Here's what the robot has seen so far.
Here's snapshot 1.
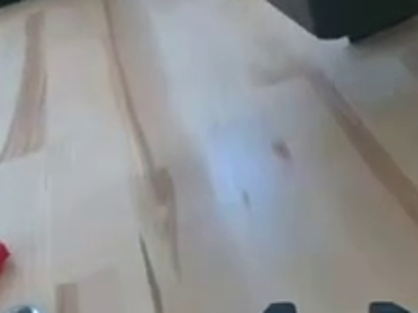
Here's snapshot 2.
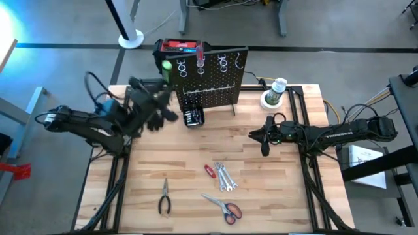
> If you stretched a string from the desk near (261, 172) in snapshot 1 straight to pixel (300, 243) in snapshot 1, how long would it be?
around 6 centimeters
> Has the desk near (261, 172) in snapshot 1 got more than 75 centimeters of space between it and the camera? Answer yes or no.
no
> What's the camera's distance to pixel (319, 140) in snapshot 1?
around 34 centimeters
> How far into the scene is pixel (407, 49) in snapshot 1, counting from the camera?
around 39 centimeters
